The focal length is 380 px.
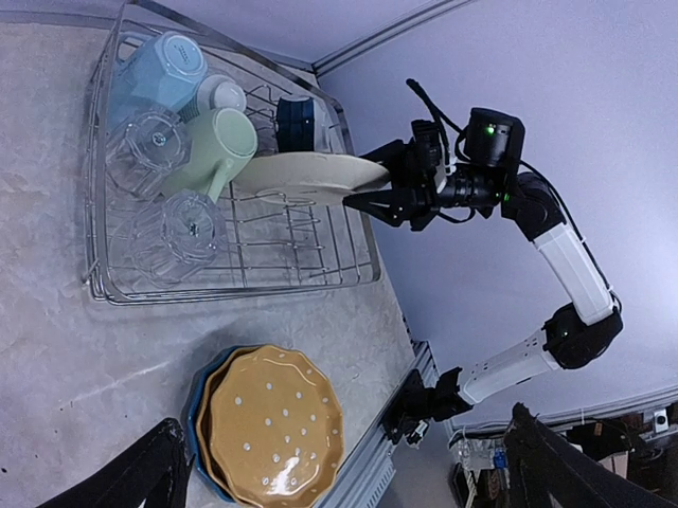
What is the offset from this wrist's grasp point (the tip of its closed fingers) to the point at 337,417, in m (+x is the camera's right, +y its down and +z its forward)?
(-0.005, 0.162, 0.364)

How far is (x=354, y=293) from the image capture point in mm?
696

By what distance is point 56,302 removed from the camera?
0.878 ft

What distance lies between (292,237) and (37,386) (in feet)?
1.354

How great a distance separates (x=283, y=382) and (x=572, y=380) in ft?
2.380

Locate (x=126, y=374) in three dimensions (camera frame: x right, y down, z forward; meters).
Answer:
(-0.206, 0.115, 0.309)

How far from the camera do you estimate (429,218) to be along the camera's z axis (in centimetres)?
43.1

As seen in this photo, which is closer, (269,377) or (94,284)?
(94,284)

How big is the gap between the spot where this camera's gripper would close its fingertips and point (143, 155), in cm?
27.1

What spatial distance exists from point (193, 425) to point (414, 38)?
33.28 inches

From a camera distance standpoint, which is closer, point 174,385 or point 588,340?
point 174,385

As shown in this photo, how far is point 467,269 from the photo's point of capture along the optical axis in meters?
0.824

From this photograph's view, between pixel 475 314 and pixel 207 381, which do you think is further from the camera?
pixel 475 314

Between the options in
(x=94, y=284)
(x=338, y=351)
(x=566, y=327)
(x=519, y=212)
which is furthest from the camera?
(x=338, y=351)

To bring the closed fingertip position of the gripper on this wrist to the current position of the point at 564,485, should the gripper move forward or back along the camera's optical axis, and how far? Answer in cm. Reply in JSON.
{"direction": "back", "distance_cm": 3.4}

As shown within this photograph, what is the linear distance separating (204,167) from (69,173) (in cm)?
14.7

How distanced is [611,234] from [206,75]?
0.787 meters

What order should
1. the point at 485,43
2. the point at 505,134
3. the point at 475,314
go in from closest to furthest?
the point at 505,134 < the point at 485,43 < the point at 475,314

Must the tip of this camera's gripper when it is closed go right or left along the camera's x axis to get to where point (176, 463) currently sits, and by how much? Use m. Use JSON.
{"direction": "left", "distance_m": 0.047}

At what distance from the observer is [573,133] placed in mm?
640

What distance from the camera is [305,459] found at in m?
0.399

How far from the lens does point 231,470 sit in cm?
32.4

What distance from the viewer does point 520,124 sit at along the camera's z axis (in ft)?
1.289

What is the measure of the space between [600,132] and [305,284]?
658 millimetres

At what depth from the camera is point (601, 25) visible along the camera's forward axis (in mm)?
541

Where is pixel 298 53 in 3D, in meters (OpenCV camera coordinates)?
(-0.094, -0.455, 0.760)

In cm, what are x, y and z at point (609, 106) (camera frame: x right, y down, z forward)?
(55.2, -30.4, 58.5)
